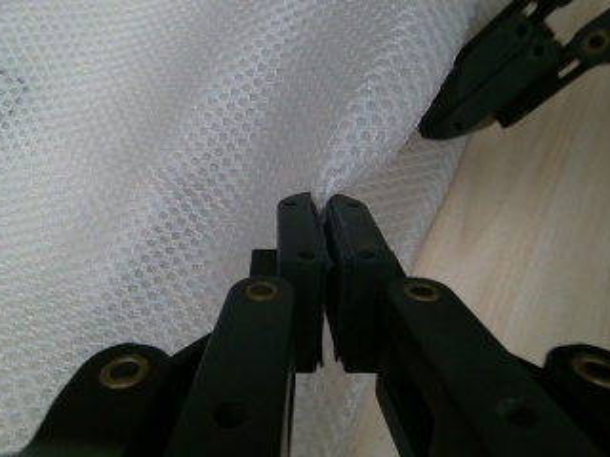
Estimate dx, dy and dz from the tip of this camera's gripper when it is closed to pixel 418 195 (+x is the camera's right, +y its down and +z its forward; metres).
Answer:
(0.034, -0.014, 0.034)

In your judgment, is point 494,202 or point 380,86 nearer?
point 380,86

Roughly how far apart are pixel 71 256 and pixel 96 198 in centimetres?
2.1

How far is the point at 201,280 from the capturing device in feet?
0.420

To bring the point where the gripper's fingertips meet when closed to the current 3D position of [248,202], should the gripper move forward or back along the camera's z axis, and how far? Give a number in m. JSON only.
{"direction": "forward", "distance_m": 0.024}

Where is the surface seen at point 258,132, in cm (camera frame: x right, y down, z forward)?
(-1.5, -3.2, 13.6)

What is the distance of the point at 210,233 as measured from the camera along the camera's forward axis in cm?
13.4

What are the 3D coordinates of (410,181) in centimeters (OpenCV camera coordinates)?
(3.6, -1.6, 14.3)

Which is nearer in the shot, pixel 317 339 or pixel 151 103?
pixel 317 339

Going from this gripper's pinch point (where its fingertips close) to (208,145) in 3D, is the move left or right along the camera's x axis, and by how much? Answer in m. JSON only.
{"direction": "left", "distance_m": 0.039}

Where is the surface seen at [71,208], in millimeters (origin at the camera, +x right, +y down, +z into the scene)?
(-82, -7, 142)

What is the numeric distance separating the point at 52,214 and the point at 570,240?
186 millimetres

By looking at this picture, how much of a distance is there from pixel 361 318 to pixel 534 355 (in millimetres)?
91

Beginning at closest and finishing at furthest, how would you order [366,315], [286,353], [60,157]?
[286,353]
[366,315]
[60,157]

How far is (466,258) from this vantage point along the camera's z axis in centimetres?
14.8

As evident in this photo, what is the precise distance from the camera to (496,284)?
5.75 inches

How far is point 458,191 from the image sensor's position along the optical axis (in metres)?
0.155

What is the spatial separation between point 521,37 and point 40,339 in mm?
157

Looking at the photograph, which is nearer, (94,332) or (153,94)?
(94,332)

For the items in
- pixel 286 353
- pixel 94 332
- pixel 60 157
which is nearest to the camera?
pixel 286 353

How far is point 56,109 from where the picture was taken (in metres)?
0.150

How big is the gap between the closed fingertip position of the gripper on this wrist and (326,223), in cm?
1.0

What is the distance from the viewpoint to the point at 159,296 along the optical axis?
0.405ft

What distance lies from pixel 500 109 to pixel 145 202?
115 millimetres

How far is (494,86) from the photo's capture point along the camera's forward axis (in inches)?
4.63

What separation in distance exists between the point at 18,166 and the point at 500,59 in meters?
0.160

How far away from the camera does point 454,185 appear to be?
15.6cm
